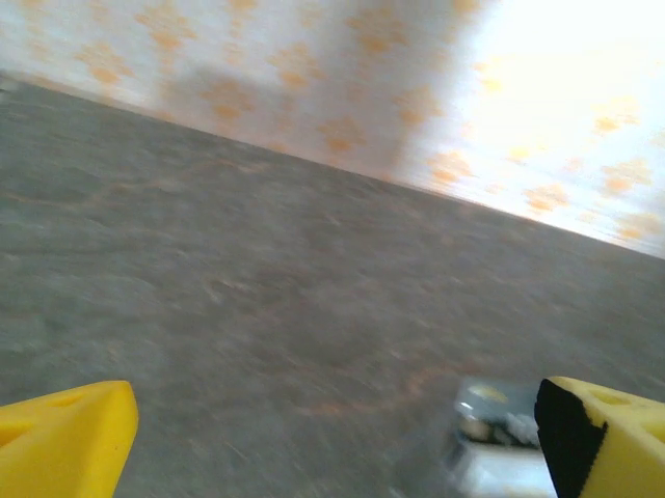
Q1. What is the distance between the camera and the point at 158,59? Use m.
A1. About 0.45 m.

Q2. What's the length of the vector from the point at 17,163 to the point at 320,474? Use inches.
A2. About 15 in.

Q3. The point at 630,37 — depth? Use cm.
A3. About 40 cm.

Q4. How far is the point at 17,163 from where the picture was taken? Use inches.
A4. About 15 in.

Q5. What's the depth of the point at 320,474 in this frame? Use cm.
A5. About 27 cm.

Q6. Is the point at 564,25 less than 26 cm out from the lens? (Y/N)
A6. N.

